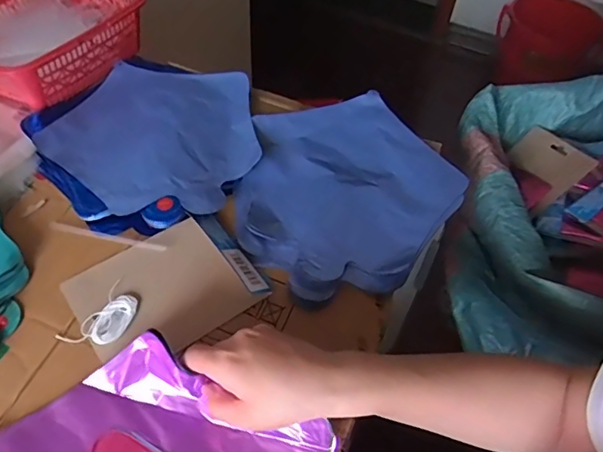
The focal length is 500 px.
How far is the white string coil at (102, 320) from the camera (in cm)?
42.3
